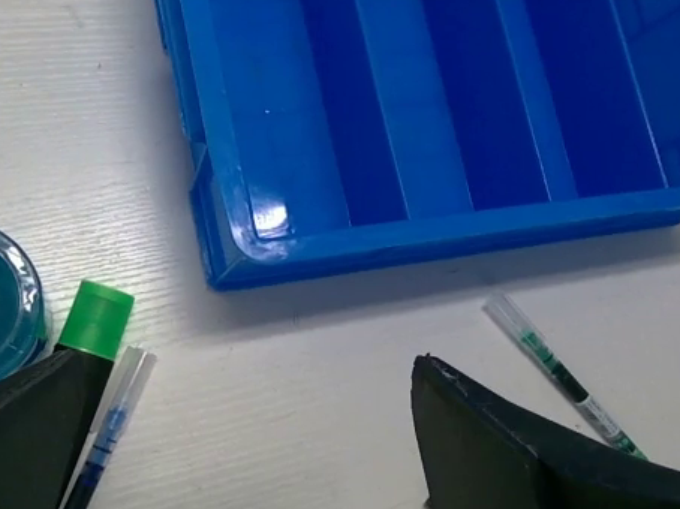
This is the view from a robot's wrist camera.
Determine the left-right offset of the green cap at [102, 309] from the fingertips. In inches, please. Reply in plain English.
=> My estimate is 2.8 inches to the left.
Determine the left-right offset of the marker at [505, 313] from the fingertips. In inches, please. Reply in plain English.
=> My estimate is 5.8 inches to the right.
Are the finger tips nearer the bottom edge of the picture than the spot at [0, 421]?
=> No.
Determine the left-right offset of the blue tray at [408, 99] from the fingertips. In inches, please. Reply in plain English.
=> My estimate is 3.5 inches to the right.
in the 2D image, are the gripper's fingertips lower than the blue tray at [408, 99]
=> Yes.
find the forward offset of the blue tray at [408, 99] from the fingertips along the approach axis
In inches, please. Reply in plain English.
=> 9.2 inches from the fingertips.
